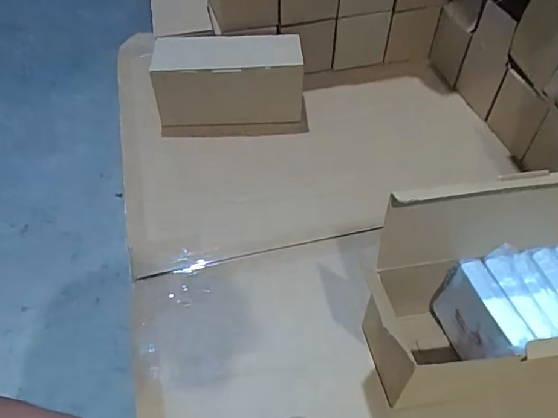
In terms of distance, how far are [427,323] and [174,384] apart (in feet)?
0.869

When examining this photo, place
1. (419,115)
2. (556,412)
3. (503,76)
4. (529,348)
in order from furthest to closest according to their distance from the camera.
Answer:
(419,115) → (503,76) → (556,412) → (529,348)

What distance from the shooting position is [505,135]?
27.29 inches

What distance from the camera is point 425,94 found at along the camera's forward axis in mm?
752

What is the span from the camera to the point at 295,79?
653 mm

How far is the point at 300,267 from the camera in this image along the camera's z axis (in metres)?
0.527

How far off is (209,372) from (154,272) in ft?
0.441

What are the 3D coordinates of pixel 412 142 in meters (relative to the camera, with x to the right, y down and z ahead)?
(0.219, -0.109, 0.754)

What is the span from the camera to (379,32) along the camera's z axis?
790mm

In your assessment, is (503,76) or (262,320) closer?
(262,320)

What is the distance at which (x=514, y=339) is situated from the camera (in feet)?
1.217

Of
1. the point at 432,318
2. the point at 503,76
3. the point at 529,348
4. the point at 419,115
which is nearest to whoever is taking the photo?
the point at 529,348

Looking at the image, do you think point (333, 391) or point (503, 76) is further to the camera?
point (503, 76)

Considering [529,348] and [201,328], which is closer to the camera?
[529,348]

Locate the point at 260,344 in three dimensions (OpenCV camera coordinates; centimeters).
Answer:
(-1.9, 14.1, 47.4)

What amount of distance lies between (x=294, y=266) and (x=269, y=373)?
0.411 feet

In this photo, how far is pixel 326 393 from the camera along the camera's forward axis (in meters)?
0.437

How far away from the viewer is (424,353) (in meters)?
0.448

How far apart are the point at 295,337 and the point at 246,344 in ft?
0.167

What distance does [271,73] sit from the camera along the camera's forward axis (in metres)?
0.639

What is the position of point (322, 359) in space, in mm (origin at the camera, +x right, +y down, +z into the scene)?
(44, 152, 462)

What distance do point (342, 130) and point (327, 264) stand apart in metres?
0.305

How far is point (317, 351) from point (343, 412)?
0.065m
